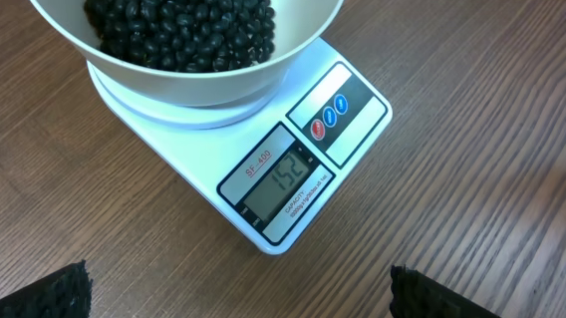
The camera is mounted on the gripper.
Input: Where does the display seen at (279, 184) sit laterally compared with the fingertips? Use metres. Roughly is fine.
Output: Right 0.02 metres
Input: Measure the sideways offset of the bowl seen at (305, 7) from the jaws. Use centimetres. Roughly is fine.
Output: Right 4 centimetres
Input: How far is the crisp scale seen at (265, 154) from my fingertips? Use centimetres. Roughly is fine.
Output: 13 centimetres
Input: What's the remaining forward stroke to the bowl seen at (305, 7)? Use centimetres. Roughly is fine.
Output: 16 centimetres
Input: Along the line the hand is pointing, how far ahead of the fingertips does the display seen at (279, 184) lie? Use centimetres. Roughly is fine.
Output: 12 centimetres
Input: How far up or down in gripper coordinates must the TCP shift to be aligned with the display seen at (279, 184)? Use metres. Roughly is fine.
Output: Down 0.03 metres
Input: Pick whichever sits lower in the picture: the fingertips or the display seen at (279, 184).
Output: The fingertips
